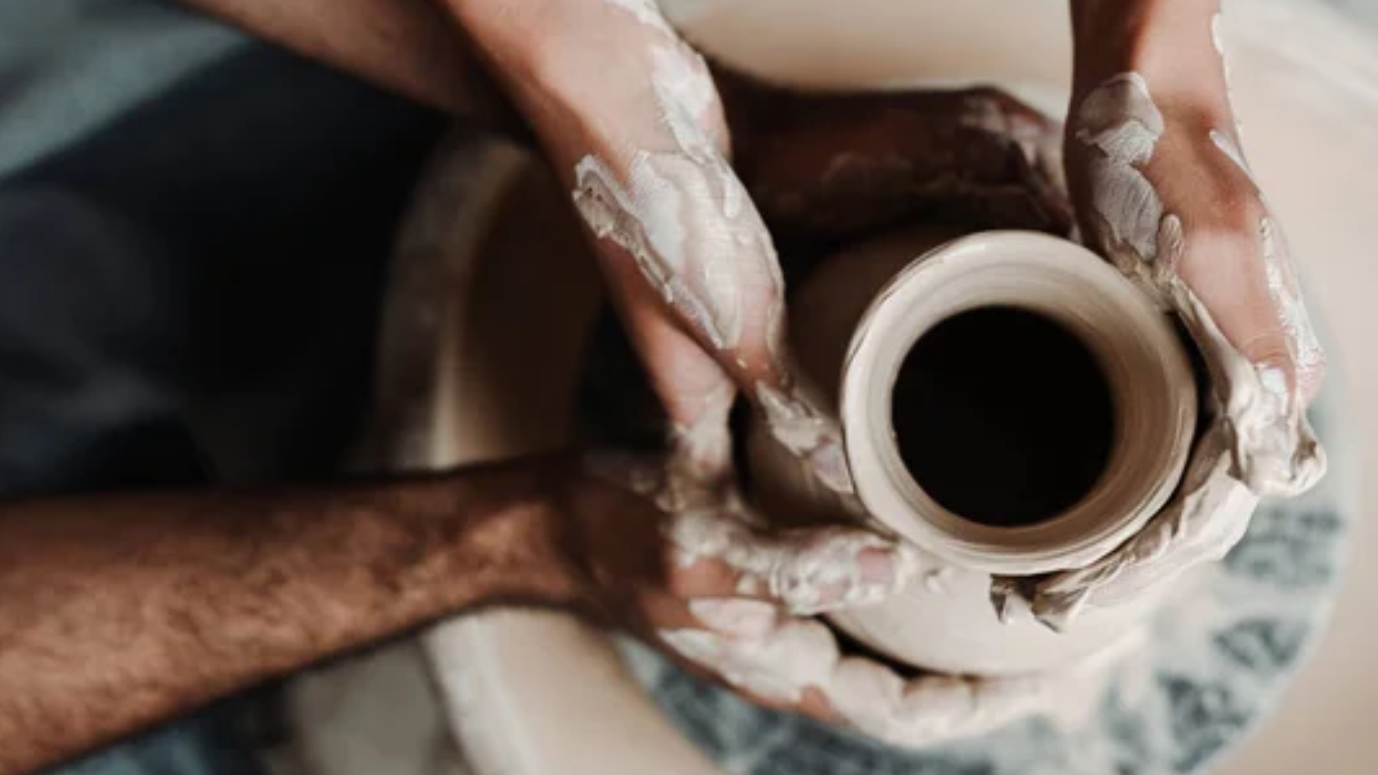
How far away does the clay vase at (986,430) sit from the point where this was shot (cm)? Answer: 74.6cm.
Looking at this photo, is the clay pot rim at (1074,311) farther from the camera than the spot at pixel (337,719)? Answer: No.
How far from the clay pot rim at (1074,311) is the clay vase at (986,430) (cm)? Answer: 5.7cm.
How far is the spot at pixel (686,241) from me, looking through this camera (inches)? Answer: 31.5in.
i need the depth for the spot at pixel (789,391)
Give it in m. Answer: 0.782m.
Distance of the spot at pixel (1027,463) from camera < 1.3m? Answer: Yes.
